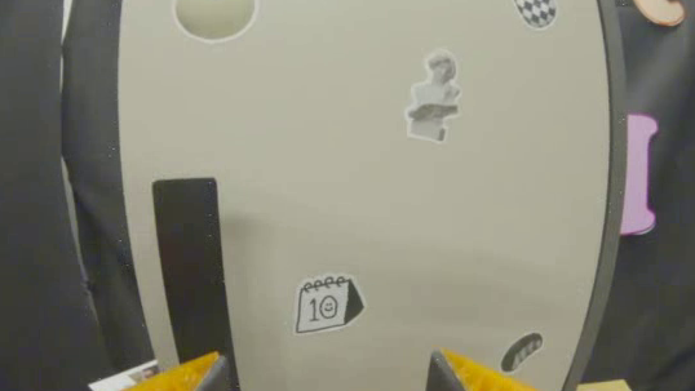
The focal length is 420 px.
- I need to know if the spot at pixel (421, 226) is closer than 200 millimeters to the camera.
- no
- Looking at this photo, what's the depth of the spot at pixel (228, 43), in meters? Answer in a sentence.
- The depth of the spot at pixel (228, 43) is 0.206 meters.
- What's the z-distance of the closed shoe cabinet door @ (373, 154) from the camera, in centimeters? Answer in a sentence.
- The closed shoe cabinet door @ (373, 154) is at a depth of 24.1 centimeters.
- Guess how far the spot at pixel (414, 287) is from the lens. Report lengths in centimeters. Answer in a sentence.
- The spot at pixel (414, 287) appears at a camera distance of 26.5 centimeters.
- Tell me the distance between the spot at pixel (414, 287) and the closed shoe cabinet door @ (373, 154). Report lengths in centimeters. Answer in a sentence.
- The distance from the spot at pixel (414, 287) to the closed shoe cabinet door @ (373, 154) is 10.3 centimeters.
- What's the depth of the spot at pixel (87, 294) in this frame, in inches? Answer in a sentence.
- The spot at pixel (87, 294) lies at roughly 37.3 inches from the camera.
